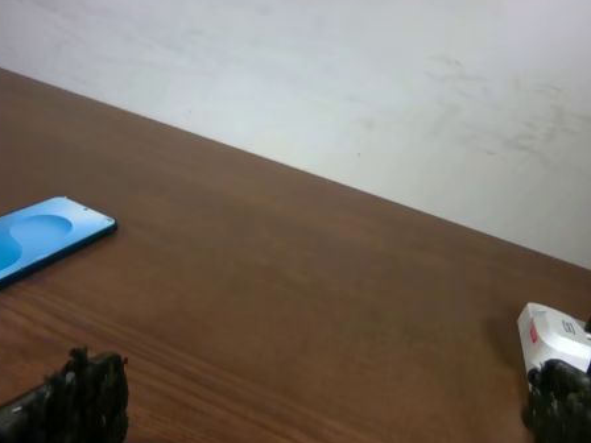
Question: When you look at this picture and think about how far things are from the camera, which would you say is nearer, the spot at pixel 11,205 or the spot at pixel 334,91?
Answer: The spot at pixel 11,205.

Question: For my depth test, please say which of the spot at pixel 330,223 and the spot at pixel 111,99 is the farther object.
Answer: The spot at pixel 111,99.

Question: how far away is the spot at pixel 260,231 from the camera in this shot
Roughly is fine.
Answer: 0.47 m.

Question: What's the as-the-crow-flies distance from the spot at pixel 111,99 to the spot at pixel 11,205? Roughly is fine.
Answer: 0.33 m.

Question: How far away from the viewer does the spot at pixel 351,228 sit? Roughly is fine.
Answer: 0.52 m.

Question: how far the spot at pixel 362,30 from the spot at pixel 334,91
Roughly is fine.
Answer: 0.09 m.

Question: Report the depth value at the spot at pixel 362,30. Roughly is fine.
Answer: 0.54 m.

